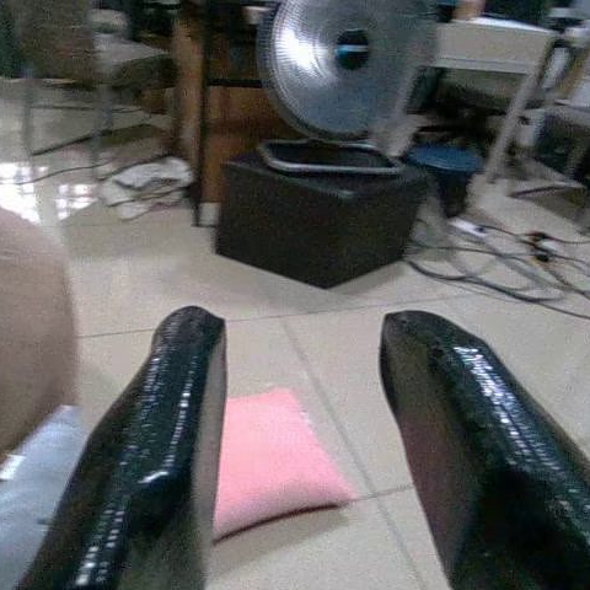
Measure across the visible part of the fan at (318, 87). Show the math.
True size: about 36.6 cm
Edges: (264, 87), (412, 87)
Size in the image = 412 - 264 = 148 px
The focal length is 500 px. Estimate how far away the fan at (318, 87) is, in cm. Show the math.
Depth = focal length * true size / size in the image = 500 * 36.6 / 148 = 123.6 cm
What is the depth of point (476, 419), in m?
0.064
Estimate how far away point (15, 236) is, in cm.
80.7
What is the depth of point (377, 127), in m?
1.292
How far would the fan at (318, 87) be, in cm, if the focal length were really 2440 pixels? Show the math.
Depth = focal length * true size / size in the image = 2440 * 36.6 / 148 = 603.4 cm
